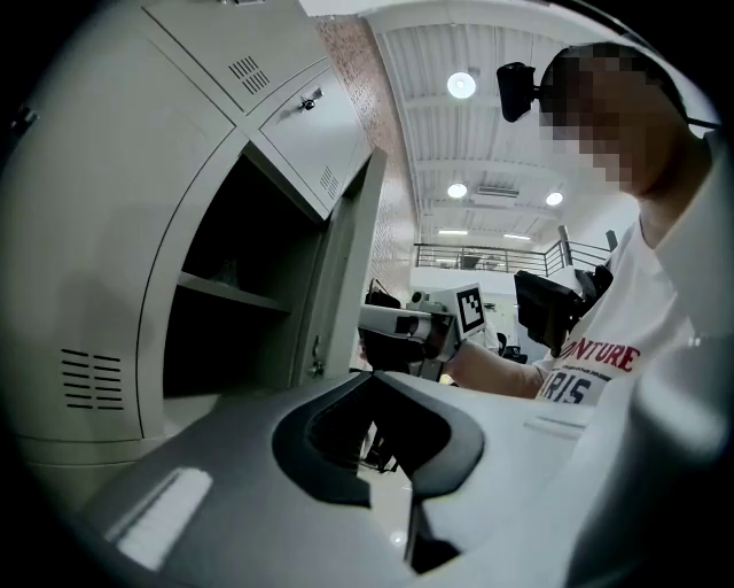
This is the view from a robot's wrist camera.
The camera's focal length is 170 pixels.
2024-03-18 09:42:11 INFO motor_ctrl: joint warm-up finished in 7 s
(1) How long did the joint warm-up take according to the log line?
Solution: 7 s
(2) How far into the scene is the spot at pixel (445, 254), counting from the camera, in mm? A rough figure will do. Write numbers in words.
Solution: Five thousand two hundred eight millimetres.
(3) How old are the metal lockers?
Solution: Can't tell from the photo.
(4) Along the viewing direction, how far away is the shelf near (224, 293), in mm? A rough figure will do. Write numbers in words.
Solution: Two hundred forty-four millimetres.
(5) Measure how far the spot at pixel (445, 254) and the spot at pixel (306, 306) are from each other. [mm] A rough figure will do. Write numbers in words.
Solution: Five thousand six hundred fifty-five millimetres.
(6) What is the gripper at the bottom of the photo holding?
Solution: It doesn't appear to be holding anything.
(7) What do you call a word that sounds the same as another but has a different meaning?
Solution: It is called a homophone.
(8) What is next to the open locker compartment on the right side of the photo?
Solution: A person in a white shirt with printed lettering is next to it.
